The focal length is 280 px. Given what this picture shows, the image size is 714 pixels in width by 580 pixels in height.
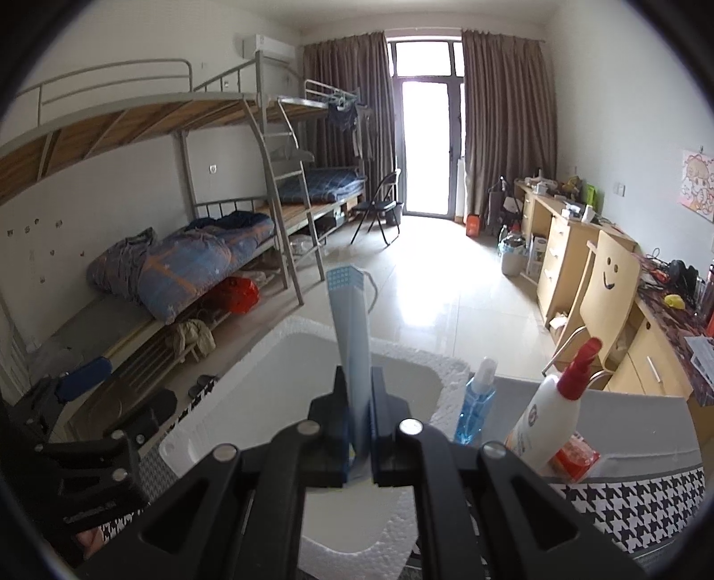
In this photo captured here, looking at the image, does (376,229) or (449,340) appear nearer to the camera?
(449,340)

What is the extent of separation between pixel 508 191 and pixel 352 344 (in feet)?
10.048

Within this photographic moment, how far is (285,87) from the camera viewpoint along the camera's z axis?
2.666m

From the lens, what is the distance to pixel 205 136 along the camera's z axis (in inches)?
75.68

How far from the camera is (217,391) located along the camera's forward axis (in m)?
0.177

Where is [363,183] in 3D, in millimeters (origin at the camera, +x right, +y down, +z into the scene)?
(93, -1526, 3214)

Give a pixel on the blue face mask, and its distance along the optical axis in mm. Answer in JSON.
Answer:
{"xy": [353, 330], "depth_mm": 102}

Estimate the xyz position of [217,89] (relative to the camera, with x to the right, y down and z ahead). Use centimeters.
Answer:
(-126.9, -197.3, 167.1)

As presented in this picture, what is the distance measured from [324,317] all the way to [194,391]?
93.4cm

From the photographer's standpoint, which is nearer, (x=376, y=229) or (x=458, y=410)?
(x=458, y=410)

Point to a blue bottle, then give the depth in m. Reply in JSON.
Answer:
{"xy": [478, 408], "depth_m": 0.255}

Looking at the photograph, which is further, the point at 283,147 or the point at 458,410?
the point at 283,147

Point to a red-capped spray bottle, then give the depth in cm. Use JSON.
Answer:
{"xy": [551, 406], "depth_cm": 17.1}

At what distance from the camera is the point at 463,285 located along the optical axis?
6.645 ft

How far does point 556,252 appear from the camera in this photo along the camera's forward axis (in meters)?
1.373

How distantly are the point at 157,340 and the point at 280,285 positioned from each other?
1.048 m

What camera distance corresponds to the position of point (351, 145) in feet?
10.323

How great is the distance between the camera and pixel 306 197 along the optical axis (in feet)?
6.006

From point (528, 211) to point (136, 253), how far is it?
122.62 inches

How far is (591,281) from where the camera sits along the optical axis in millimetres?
860
